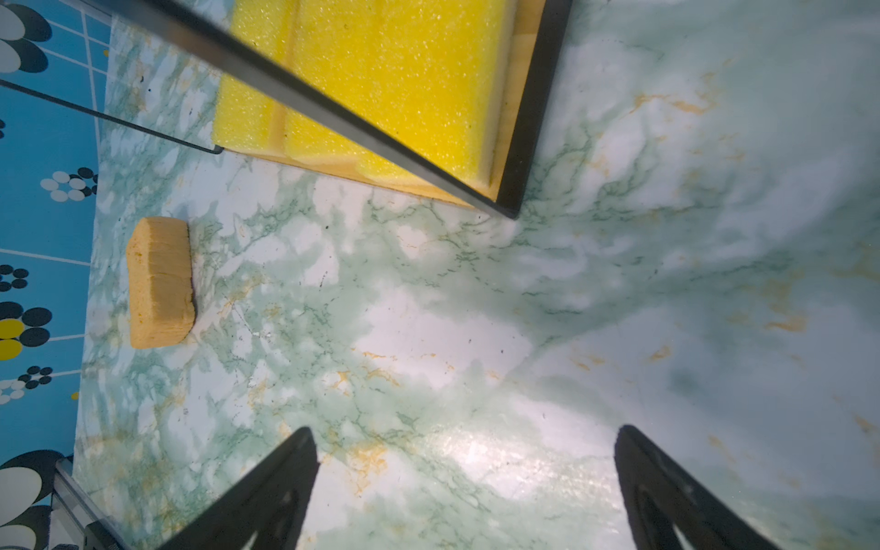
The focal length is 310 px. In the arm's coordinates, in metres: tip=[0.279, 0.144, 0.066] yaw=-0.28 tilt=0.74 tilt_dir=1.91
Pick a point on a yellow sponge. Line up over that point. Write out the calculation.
Yellow sponge: pixel (157, 250)
Spot straight below the gripper: (517, 395)
Offset right in the picture ~ -0.348 m
Offset up in the picture ~ 0.089 m
Picture right, in the arm's axes = (cos(yaw), sin(yaw)) = (cos(-0.28), sin(-0.28)) = (0.961, -0.276)
Picture up, in the arm's axes = (-sin(yaw), cos(yaw)) = (0.276, 0.961)
Move = offset right * picture right + offset up * picture up = -0.348 * (0.961, -0.276) + 0.089 * (0.276, 0.961) = (-0.310, 0.182) m
New position = tip + move = (0.279, 0.144) + (-0.310, 0.182) = (-0.031, 0.326) m
Length of the move = sqrt((-0.310)**2 + 0.182**2) = 0.359 m
Lined up to begin with (within 0.02 m)? 0.359 >= 0.02, so no
